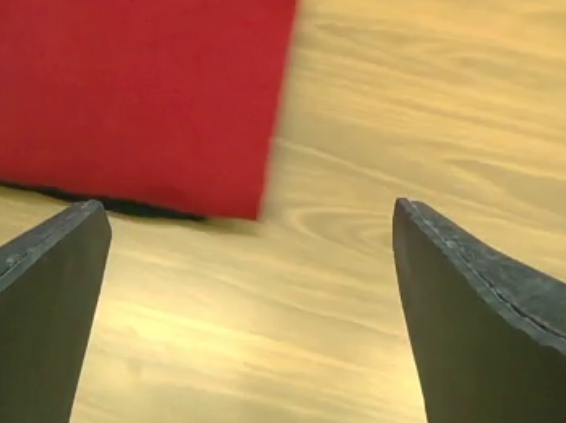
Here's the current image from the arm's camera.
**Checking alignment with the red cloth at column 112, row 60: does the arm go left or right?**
left

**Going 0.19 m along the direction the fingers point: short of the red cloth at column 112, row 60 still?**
yes

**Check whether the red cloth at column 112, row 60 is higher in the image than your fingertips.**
yes

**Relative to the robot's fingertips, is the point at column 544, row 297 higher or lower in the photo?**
lower

